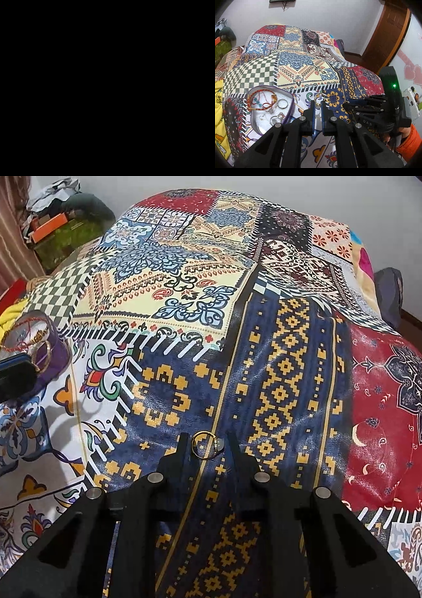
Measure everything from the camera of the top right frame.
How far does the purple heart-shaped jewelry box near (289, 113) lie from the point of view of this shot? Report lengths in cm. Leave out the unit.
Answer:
12.7
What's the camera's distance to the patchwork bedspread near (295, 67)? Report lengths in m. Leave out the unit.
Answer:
0.207
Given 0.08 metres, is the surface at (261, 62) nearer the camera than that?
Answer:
nope
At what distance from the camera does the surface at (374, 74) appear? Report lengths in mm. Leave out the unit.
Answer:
315
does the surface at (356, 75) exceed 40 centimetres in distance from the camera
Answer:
nope
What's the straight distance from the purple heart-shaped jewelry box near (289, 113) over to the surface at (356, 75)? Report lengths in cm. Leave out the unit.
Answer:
26.1
